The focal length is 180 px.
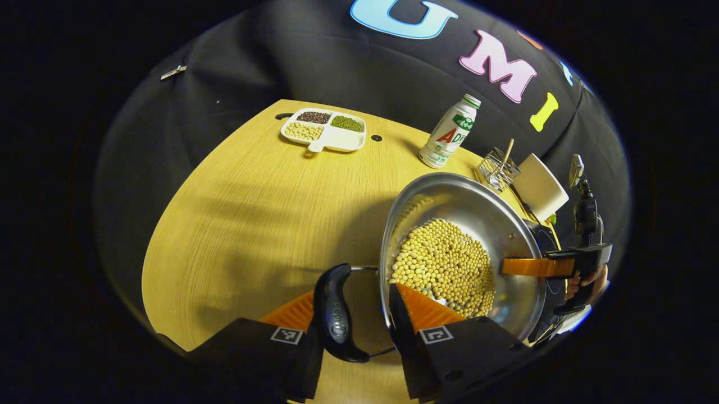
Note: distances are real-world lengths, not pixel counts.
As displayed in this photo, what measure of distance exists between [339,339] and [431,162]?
380 millimetres

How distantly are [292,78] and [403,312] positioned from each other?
0.618 meters

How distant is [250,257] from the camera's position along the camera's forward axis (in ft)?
0.489

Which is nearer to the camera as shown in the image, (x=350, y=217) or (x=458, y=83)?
(x=350, y=217)

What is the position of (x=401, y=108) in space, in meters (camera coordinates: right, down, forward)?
(0.139, -0.372, 0.514)

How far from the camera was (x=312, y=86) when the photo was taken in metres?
0.416

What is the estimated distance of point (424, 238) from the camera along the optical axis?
0.218 meters

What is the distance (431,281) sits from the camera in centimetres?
18.2

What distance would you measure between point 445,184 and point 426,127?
0.496 m

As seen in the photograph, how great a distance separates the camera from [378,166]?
0.307 metres

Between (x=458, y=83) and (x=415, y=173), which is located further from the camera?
(x=458, y=83)

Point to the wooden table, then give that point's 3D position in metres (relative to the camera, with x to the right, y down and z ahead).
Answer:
[252, 212], at (-0.124, 0.010, 0.181)

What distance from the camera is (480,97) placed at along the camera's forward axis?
0.437 metres

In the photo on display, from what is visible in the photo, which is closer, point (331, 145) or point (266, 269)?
point (266, 269)

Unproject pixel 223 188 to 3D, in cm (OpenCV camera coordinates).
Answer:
(-17.8, -2.4, 18.5)

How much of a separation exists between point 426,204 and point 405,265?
0.291 feet

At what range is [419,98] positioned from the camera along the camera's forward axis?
0.481 metres

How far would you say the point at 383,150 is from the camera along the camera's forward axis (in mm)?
353
